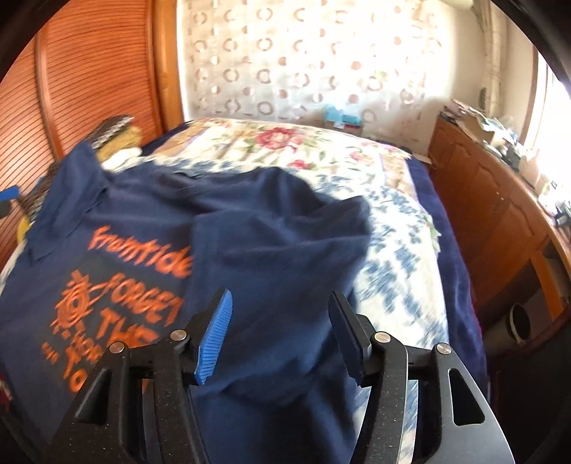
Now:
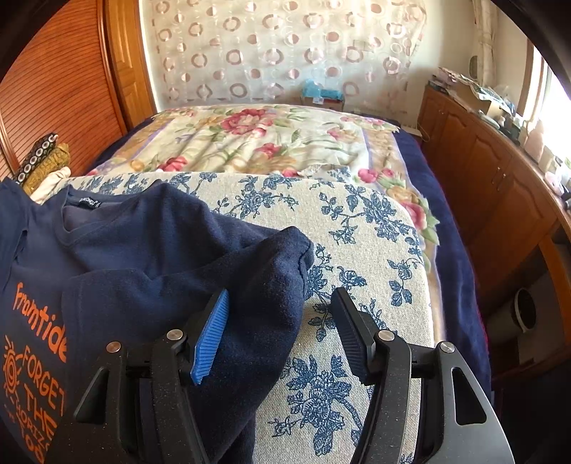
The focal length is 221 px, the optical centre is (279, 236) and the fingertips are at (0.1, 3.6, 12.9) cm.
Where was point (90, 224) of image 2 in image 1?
[205, 184]
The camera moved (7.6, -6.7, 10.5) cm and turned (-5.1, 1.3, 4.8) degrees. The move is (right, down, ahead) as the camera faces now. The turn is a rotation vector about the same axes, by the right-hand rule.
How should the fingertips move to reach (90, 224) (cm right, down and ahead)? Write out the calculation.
Same point in image 1: (205, 184)
Lens distortion: too large to triangulate
Estimated depth ~ 14.3 cm
Right of the camera ~ -16.9 cm
Down from the camera ~ -1.1 cm
Offset = (right, down, depth) - fingertips = (-16.9, -1.1, 14.3) - (0.1, 3.6, 12.9) = (-17.0, -4.7, 1.4) cm
Between the fingers? no
